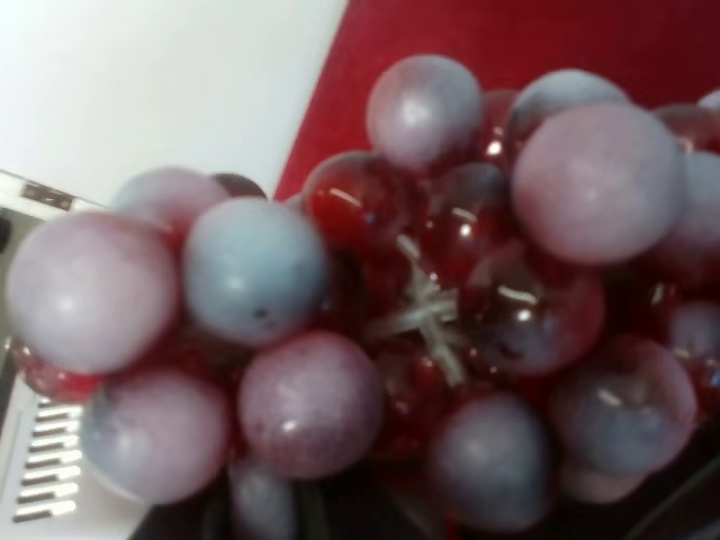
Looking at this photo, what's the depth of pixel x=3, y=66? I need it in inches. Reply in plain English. Close to 19.9 inches.
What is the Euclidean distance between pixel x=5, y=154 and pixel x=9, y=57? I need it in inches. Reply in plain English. roughly 2.9 inches
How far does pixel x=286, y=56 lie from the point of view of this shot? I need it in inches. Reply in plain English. Pixel x=286, y=56 sits about 24.2 inches away.
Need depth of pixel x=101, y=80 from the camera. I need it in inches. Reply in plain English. The depth is 21.8 inches.
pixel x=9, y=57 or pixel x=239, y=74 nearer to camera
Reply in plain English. Pixel x=9, y=57 is in front.
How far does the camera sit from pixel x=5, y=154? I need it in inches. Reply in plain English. Depth: 21.1 inches.
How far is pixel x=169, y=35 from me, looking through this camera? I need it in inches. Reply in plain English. About 22.2 inches.
